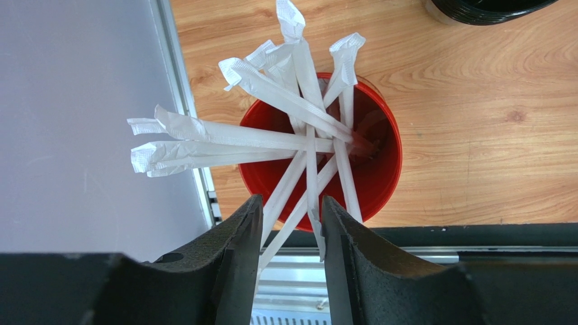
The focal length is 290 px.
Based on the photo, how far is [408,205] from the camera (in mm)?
336

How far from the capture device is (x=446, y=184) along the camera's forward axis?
0.319 m

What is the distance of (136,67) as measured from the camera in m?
0.362

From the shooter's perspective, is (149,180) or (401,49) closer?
(401,49)

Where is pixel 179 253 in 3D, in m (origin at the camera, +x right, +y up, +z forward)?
(-0.029, -0.023, 0.075)

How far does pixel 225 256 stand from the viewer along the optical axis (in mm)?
73

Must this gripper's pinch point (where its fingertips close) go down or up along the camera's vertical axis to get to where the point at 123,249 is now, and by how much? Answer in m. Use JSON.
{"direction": "down", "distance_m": 0.077}

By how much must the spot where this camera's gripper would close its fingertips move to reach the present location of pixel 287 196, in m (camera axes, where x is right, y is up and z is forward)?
(-0.003, -0.003, 0.057)

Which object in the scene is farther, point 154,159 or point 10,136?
point 10,136

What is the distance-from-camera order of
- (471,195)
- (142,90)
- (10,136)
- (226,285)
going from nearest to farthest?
1. (226,285)
2. (10,136)
3. (471,195)
4. (142,90)

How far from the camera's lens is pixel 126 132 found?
1.129 ft

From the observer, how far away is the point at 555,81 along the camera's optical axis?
0.267 metres

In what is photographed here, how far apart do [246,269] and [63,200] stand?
0.269 meters

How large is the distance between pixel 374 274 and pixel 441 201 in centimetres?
31.7

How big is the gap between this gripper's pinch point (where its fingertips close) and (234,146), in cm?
5.2

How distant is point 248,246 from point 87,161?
283mm

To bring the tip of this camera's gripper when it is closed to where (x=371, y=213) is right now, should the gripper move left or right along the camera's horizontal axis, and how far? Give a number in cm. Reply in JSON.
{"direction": "right", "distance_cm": 5.1}

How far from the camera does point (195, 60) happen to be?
0.351m

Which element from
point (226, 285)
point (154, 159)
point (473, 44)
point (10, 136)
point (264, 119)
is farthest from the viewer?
point (473, 44)

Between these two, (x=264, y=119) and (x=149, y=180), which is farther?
(x=149, y=180)

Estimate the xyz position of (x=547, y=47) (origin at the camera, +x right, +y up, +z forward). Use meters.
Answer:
(0.229, 0.107, 0.262)

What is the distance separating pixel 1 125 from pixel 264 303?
0.360m

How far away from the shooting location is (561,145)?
11.05 inches

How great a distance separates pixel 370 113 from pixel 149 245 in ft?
1.014

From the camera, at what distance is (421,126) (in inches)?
12.15

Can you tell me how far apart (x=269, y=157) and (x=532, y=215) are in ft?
0.957

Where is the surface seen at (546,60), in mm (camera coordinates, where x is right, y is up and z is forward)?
(231, 96, 265)
